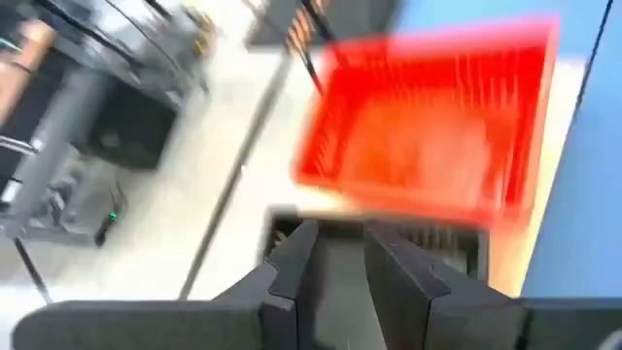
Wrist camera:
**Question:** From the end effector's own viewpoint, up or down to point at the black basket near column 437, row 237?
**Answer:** down

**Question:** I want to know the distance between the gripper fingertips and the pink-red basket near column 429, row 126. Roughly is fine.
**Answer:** 17 cm

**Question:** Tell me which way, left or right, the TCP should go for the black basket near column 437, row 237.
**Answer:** right

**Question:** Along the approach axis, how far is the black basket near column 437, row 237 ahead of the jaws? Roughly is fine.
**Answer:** 6 cm

